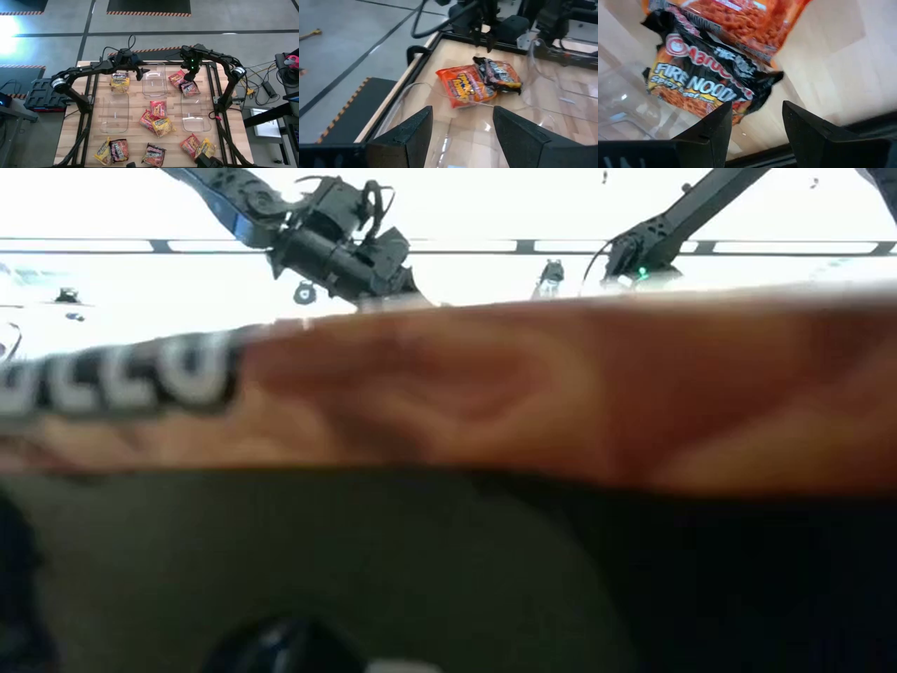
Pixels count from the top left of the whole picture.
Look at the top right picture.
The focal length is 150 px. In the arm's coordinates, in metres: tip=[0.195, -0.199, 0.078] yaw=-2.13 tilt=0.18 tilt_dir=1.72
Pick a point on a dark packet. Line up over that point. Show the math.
Dark packet: pixel (699, 76)
Where the gripper would land: (764, 79)
Offset right in the picture ≈ -0.064 m
Offset up in the picture ≈ 0.002 m
Picture right, in the arm's axes = (cos(yaw), sin(yaw)) = (cos(-2.13), sin(-2.13)) = (-0.531, -0.848)
Picture up, in the arm's axes = (-sin(yaw), cos(yaw)) = (0.848, -0.531)
Move = offset right × picture right + offset up × picture up = -0.064 × (-0.531, -0.848) + 0.002 × (0.848, -0.531) = (0.036, 0.053) m
Goal = tip + move = (0.195, -0.199) + (0.036, 0.053) = (0.231, -0.146) m
Distance to move = √(0.036² + 0.053²) = 0.064 m
Lined up before the move (within 0.02 m)? 0.064 ≥ 0.02, so no
